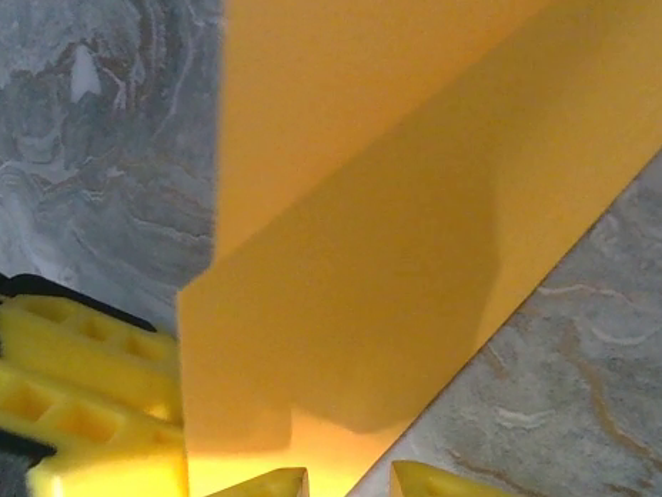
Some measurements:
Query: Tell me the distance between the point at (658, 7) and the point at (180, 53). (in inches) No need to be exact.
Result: The actual distance between the point at (658, 7) and the point at (180, 53) is close to 4 inches.
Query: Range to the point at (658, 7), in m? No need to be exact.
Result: From the lens, the point at (658, 7) is about 0.07 meters away.
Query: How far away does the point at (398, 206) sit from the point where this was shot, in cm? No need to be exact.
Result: The distance from the camera to the point at (398, 206) is 12 centimeters.
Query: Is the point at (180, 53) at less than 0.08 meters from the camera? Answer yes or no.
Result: no
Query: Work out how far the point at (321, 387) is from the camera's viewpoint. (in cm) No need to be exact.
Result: The distance between the lens and the point at (321, 387) is 11 centimeters.
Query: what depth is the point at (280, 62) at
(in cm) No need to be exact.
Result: Relative to the camera, the point at (280, 62) sits at a depth of 13 centimeters.
